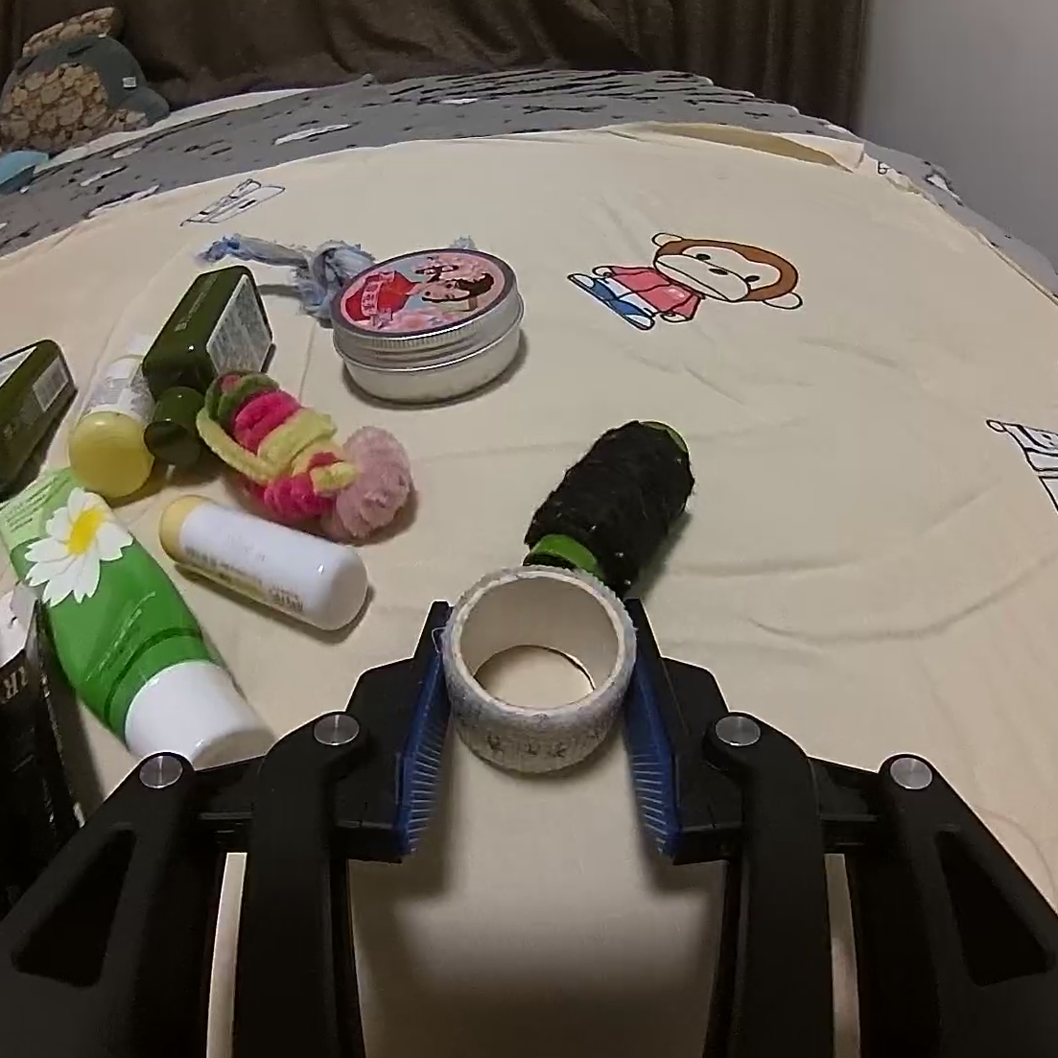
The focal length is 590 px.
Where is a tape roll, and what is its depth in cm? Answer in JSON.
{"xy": [533, 605], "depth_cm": 11.0}
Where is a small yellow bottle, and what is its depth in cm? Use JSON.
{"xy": [107, 454], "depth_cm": 15.3}
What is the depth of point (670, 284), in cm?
25.5
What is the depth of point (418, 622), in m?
0.133
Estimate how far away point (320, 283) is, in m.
0.228
